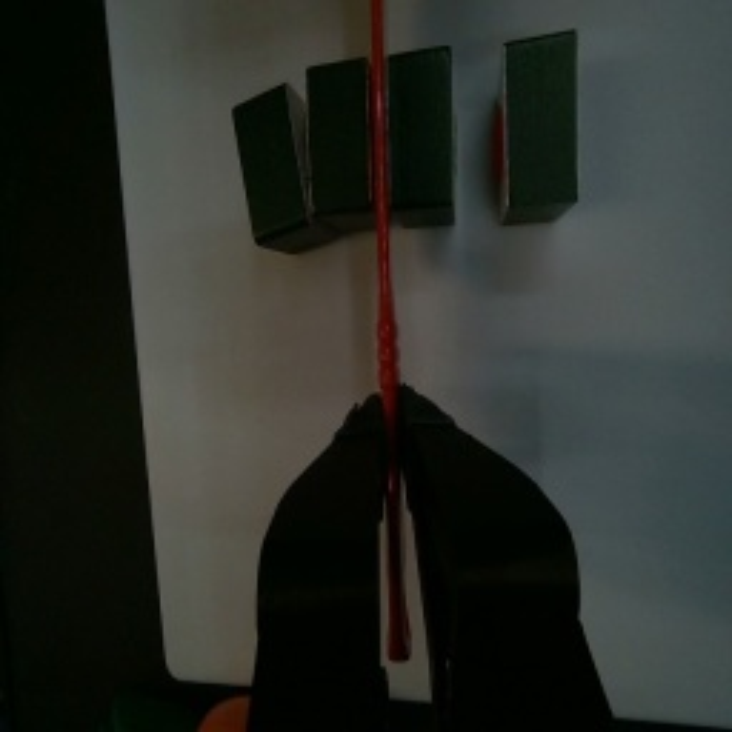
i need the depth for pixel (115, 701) 8.7 in
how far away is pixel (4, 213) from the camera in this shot 8.3 in
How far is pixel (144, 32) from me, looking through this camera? 7.3 in
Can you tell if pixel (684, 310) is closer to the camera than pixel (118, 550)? yep
